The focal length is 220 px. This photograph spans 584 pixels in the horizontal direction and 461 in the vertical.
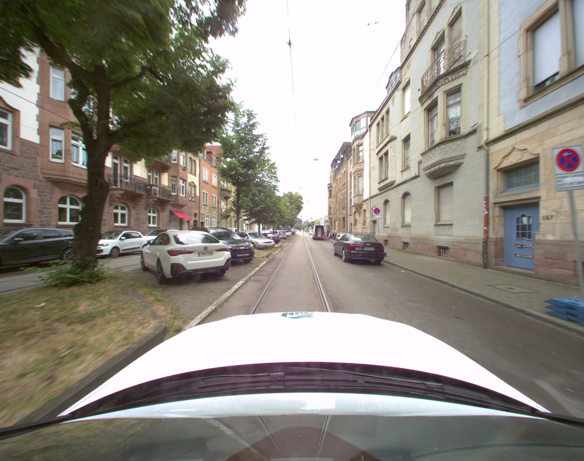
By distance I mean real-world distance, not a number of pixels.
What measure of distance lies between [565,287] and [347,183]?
2821cm

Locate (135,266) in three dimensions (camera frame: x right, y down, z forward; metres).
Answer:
(-6.70, 1.56, 9.12)

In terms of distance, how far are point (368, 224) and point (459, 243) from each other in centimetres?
1329

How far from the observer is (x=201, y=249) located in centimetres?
592

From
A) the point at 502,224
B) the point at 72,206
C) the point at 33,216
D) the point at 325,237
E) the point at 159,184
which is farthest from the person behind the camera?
the point at 325,237

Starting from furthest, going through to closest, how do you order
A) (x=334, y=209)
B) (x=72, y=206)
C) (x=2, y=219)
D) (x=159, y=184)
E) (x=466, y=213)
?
(x=334, y=209)
(x=159, y=184)
(x=72, y=206)
(x=2, y=219)
(x=466, y=213)

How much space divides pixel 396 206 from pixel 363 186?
9.04 metres

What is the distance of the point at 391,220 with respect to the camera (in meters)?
16.8

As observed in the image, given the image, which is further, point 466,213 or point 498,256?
point 466,213

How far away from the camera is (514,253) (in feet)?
24.4

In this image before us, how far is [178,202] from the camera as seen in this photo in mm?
25396

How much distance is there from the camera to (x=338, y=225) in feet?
130

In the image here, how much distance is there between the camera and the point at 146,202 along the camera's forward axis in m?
21.0

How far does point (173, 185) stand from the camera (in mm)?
28104

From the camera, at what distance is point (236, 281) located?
627 centimetres

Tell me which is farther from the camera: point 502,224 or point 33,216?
point 33,216

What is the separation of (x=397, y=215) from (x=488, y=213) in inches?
305

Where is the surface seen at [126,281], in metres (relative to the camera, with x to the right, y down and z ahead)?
(-4.40, 1.35, 5.68)

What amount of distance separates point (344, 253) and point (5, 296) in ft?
34.3

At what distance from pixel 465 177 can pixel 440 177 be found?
5.58 feet

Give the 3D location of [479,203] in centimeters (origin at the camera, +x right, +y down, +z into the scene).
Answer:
(714, -98, 851)

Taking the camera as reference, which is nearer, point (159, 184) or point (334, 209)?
point (159, 184)

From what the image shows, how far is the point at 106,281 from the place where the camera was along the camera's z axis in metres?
5.45
